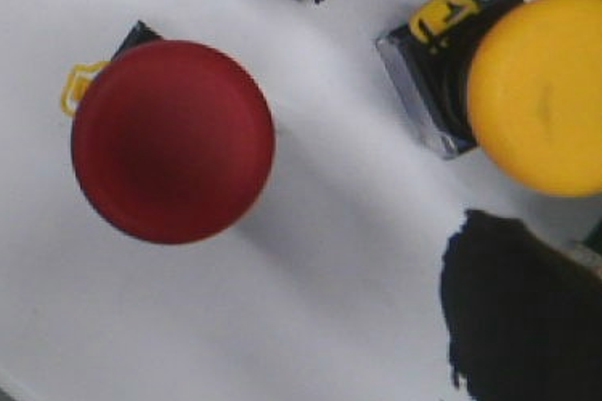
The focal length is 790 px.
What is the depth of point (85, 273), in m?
0.23
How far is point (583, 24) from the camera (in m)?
0.15
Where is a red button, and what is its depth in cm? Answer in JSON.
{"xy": [174, 141], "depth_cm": 14.7}
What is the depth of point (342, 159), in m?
0.22
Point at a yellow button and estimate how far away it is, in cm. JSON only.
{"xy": [567, 90], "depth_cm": 14.7}
